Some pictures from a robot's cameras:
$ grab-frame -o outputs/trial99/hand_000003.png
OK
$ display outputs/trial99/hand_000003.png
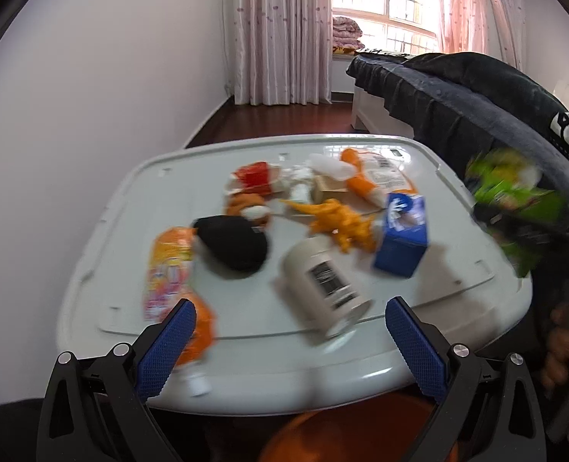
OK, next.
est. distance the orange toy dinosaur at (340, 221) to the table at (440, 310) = 15 cm.
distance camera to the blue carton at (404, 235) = 20 cm.
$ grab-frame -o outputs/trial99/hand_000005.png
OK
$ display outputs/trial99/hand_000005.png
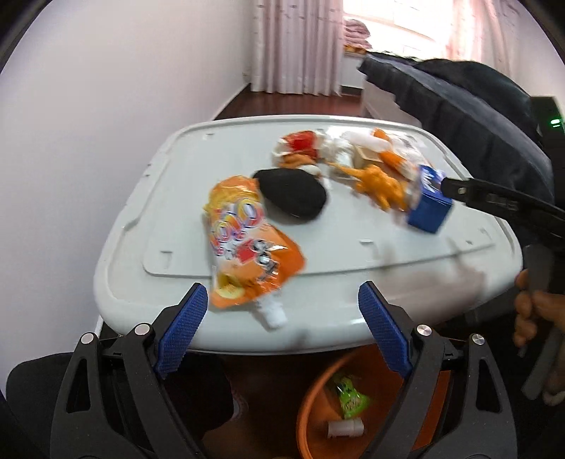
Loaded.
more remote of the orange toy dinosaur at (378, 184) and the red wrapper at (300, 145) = The red wrapper.
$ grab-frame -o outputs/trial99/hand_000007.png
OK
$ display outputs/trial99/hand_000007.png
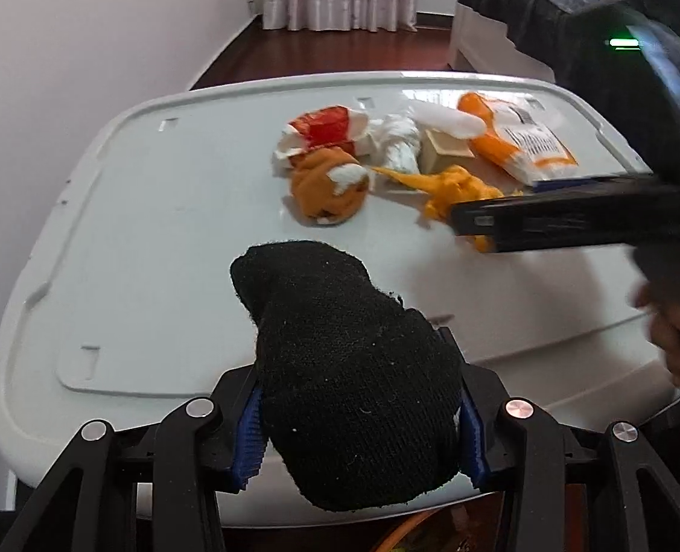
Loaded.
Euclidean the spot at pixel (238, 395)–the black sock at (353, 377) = 3 cm.
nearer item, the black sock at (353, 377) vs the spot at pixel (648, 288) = The black sock at (353, 377).
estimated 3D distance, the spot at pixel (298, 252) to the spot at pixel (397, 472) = 7 cm.
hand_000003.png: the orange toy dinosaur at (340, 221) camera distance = 25 cm.
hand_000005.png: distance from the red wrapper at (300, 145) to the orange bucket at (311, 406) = 36 cm.
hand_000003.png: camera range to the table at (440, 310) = 19 cm.
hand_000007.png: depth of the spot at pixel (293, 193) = 27 cm.
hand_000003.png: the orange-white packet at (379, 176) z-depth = 31 cm.
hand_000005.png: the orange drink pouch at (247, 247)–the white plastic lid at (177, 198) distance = 17 cm.
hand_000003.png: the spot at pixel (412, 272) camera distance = 22 cm.
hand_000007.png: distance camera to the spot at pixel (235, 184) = 30 cm.
